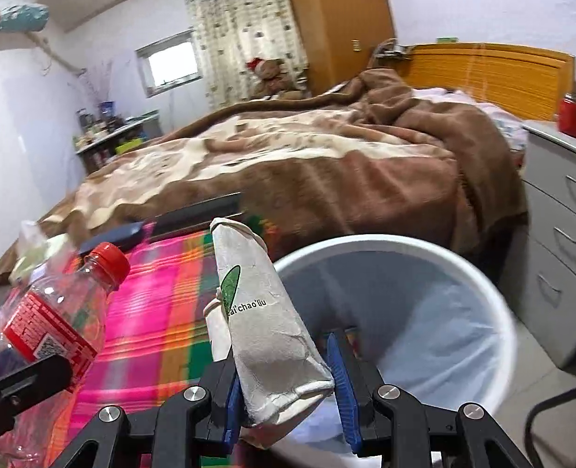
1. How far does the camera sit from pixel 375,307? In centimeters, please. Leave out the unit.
31.2
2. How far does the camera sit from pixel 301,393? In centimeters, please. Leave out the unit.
8.4
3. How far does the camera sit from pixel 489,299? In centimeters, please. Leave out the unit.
19.3
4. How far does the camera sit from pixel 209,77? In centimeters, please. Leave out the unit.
220.9
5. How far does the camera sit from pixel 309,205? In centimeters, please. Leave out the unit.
60.3
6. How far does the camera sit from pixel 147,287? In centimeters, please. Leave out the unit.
31.0
